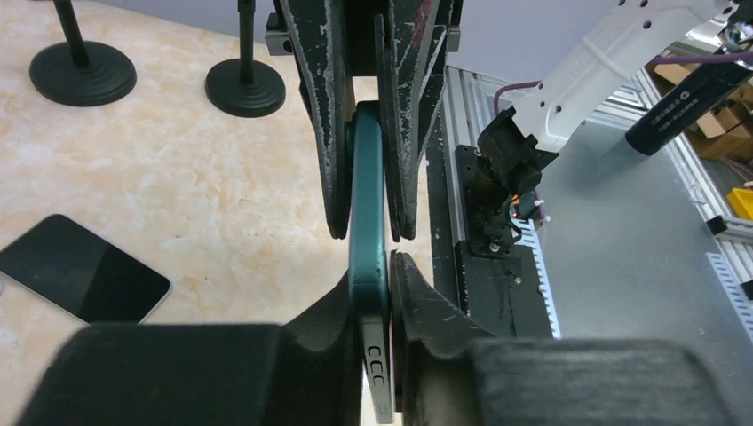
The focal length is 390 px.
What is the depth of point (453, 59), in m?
0.741
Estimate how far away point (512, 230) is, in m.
0.562
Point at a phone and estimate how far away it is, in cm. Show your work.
Location: (61, 261)
Edges: (62, 307), (103, 240)
Span in pixels = sqrt((103 - 62)^2 + (307 - 240)^2) = 79 px
Real span ≈ 7.1 cm
Distance = focal length * real span / span in pixels = 390 * 7.1 / 79 = 35.1 cm
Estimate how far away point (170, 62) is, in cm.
56.0
